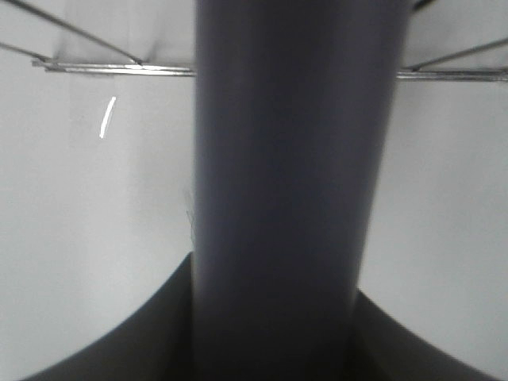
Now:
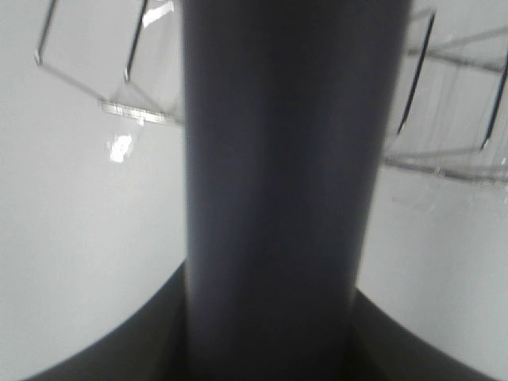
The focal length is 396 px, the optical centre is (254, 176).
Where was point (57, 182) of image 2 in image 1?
[15, 194]
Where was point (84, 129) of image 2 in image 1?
[31, 110]
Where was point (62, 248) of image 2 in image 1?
[48, 283]
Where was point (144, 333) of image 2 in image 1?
on the gripper
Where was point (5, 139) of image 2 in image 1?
out of view
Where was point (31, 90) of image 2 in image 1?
out of view
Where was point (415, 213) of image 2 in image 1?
out of view
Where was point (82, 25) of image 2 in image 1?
out of view
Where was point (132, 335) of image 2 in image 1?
on the gripper
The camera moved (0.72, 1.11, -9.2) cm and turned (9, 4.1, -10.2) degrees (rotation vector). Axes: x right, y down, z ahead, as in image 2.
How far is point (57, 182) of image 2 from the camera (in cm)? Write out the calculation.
Same point in image 1: (15, 194)
Lens distortion: small
Corrected for the turn = (15, 194) rotated by (-9, -4.1, 10.2) degrees = (-34, 211)
Shift in x = -34 - 57 = -91 px
Pixels from centre = -34 - 254 = -288 px
Depth = (focal length * move right - pixels from centre * move ahead) / shift = (396 * 0.72 - (-288) * (-9.2)) / (-91) = (285.12 - 2649.6) / (-91) = -2364.48 / (-91) = 26.0 cm
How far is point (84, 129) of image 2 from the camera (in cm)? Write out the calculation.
Same point in image 1: (31, 110)
Lens distortion: small
Corrected for the turn = (31, 110) rotated by (-9, -4.1, 10.2) degrees = (8, 129)
Shift in x = 8 - 84 = -76 px
Pixels from centre = 8 - 254 = -246 px
Depth = (focal length * move right - pixels from centre * move ahead) / shift = (396 * 0.72 - (-246) * (-9.2)) / (-76) = (285.12 - 2263.2) / (-76) = -1978.08 / (-76) = 26.0 cm
